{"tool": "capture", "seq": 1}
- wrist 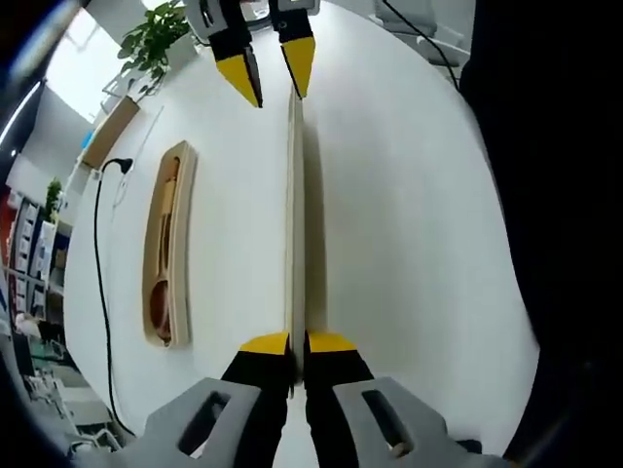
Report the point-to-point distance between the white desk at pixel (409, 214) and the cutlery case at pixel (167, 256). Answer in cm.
About 22.0 centimetres.
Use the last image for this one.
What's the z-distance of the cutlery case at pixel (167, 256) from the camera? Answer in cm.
Depth: 17.3 centimetres.
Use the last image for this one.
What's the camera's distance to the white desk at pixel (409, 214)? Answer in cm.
About 13.9 centimetres.
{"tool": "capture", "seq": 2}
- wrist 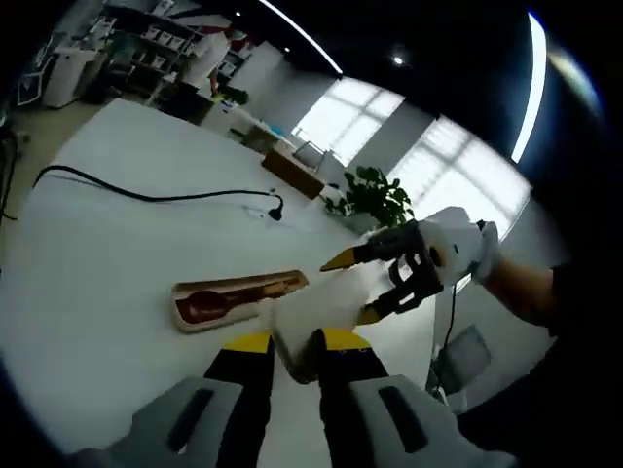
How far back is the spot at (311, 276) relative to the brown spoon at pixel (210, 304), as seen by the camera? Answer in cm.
By about 22.7 centimetres.
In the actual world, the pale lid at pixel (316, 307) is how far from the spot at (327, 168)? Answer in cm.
Roughly 150.3 centimetres.
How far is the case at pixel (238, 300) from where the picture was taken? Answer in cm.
It's about 23.8 centimetres away.
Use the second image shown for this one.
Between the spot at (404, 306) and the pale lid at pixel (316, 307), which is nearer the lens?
That would be the pale lid at pixel (316, 307).
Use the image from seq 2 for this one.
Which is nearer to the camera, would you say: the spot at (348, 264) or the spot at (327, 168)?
The spot at (348, 264) is closer.
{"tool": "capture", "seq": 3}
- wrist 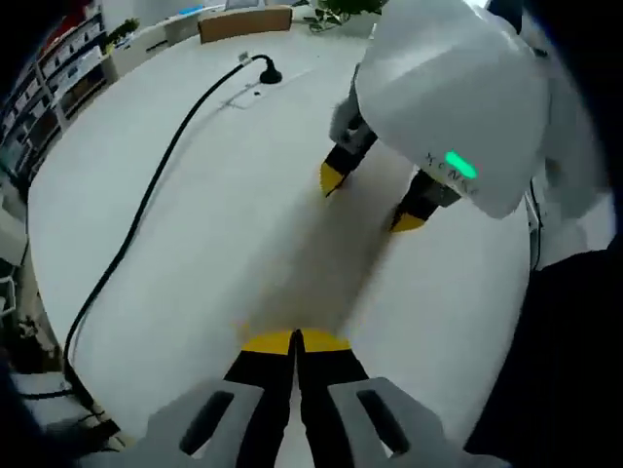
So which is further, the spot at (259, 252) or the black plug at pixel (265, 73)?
The more distant is the black plug at pixel (265, 73).
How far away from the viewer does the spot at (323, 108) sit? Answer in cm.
Somewhere near 24.3 centimetres.
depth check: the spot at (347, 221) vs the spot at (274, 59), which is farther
That's the spot at (274, 59).
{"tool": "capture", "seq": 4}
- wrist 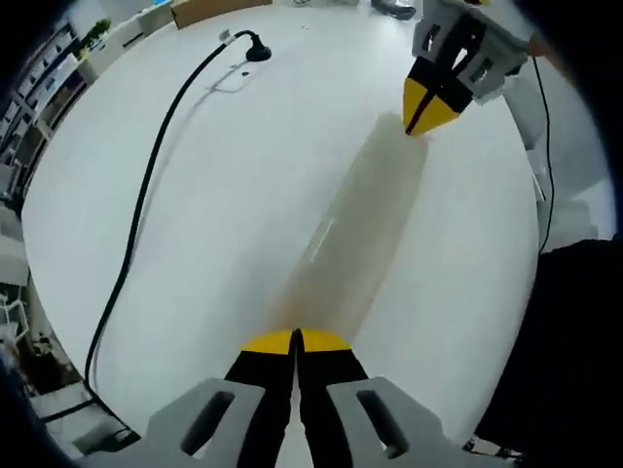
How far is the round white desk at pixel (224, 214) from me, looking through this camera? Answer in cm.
Close to 16.1 centimetres.
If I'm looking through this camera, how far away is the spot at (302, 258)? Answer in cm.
It's about 15.7 centimetres away.
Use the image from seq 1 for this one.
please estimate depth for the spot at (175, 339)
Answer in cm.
13.6 centimetres from the camera.
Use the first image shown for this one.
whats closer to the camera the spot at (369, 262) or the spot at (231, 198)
Closer: the spot at (369, 262)
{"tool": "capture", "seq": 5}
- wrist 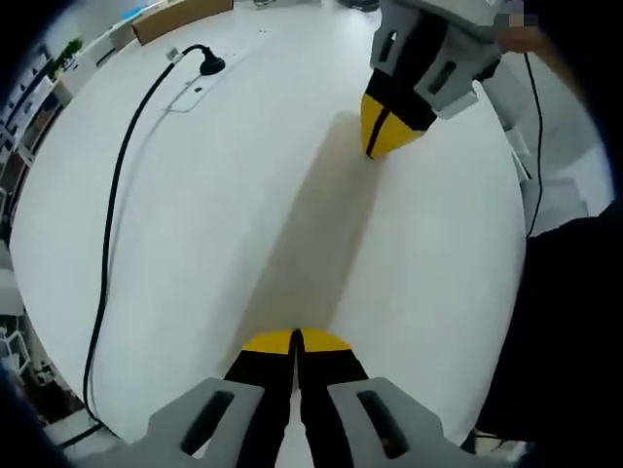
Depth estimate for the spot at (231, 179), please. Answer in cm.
16.7 centimetres, roughly.
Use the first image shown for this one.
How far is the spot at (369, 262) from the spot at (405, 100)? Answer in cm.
Close to 18.4 centimetres.
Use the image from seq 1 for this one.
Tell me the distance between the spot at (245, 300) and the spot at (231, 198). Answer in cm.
9.5 centimetres or so.
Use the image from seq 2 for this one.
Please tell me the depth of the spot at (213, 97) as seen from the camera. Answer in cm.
Its depth is about 213.2 centimetres.
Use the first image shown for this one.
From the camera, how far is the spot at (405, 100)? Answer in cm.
Maybe 17.2 centimetres.
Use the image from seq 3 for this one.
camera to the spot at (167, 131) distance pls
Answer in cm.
Close to 21.1 centimetres.
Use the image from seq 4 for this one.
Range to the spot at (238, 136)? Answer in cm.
Depth: 17.8 centimetres.
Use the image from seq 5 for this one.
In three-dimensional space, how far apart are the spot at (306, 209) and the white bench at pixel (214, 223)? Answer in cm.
7.6 centimetres or so.
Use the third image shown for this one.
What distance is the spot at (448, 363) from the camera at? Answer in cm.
It's about 14.3 centimetres away.
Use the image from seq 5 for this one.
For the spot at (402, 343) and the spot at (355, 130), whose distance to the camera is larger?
The spot at (355, 130).
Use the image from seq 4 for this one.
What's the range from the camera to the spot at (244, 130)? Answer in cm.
Depth: 18.0 centimetres.
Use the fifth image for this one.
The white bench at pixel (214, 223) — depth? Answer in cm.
The white bench at pixel (214, 223) sits about 15.7 centimetres away.
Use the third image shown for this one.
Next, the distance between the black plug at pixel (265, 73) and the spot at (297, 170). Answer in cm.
Straight line: 20.4 centimetres.
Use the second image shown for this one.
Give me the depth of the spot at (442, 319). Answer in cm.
Roughly 166.0 centimetres from the viewpoint.
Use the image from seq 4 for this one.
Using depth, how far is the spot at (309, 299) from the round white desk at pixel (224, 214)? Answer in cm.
I'd say 9.6 centimetres.
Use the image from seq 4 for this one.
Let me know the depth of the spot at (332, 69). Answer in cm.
The depth is 21.1 centimetres.
